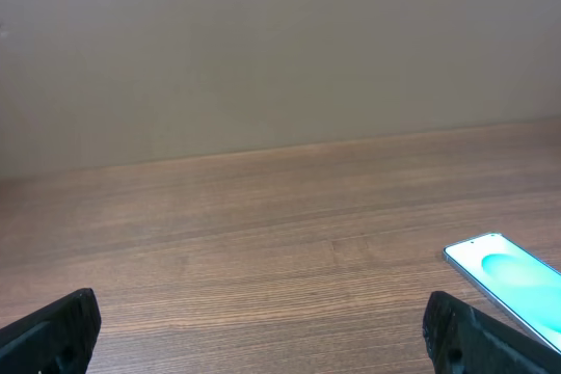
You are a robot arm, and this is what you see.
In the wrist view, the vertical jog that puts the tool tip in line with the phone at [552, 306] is 137 millimeters down.
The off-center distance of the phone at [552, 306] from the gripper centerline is 235 millimeters to the right.
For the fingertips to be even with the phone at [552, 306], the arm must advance 134 millimeters.
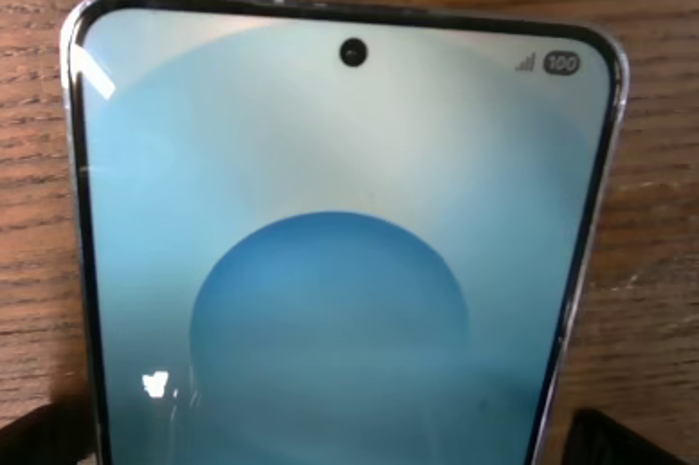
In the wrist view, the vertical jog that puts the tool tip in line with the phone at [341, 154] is 47 millimeters up.
